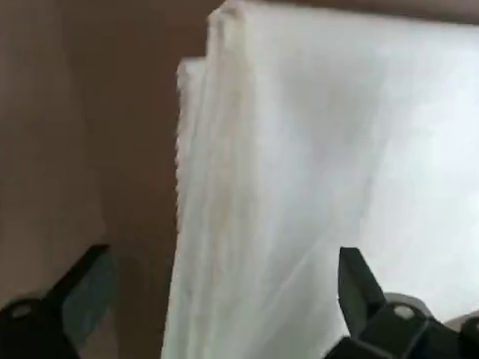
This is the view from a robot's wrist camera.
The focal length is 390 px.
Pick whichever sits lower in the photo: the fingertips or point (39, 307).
Point (39, 307).
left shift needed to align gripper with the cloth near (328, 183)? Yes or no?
No.
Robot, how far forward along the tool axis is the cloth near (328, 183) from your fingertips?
About 6.1 cm.
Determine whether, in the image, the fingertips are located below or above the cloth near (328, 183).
Below.
